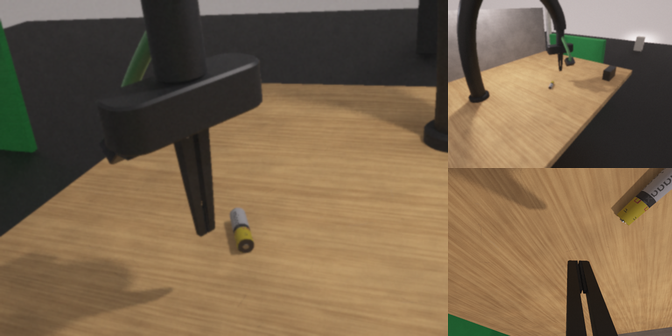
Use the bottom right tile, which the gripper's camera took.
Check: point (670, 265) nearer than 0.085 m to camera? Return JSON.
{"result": false}
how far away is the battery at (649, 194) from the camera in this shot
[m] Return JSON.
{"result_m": 0.104}
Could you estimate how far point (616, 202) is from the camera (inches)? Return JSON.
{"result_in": 4.9}
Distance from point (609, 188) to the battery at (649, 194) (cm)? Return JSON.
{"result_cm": 3.6}
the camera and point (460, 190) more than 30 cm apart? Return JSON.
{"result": false}
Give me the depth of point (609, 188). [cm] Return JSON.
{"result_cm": 11.4}
